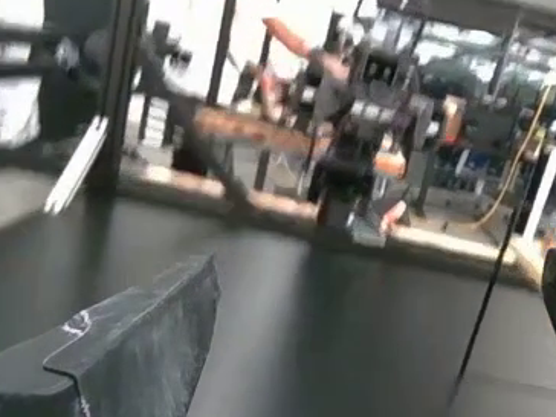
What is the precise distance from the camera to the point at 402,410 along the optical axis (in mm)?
398

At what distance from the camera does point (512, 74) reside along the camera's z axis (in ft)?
12.71

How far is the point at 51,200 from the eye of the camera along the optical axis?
0.68 metres

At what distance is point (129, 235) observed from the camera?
0.64 metres

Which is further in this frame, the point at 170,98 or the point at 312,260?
the point at 170,98

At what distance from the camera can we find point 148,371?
0.08m

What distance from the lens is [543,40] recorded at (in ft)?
12.38

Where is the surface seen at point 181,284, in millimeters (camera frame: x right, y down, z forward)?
(-16, 13, 90)

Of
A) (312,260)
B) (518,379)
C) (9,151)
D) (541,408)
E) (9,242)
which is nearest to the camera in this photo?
(541,408)

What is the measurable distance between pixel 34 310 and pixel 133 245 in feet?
0.57

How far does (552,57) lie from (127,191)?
13.342ft

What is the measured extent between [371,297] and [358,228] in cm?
17.8

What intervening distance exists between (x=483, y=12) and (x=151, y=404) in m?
4.40

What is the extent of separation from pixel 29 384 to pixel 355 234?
70.9cm

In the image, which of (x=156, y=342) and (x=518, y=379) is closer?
(x=156, y=342)

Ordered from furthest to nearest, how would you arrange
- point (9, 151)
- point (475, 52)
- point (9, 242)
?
point (475, 52) > point (9, 151) > point (9, 242)

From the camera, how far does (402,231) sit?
80.6 centimetres

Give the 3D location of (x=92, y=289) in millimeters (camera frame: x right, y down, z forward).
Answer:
(-171, 75, 498)

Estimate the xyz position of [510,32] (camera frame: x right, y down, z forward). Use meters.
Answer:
(1.898, -1.438, 3.808)

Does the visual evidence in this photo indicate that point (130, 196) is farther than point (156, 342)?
Yes

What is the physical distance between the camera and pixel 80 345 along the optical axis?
0.07m

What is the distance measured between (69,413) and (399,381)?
419 mm

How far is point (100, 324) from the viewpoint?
0.249 ft
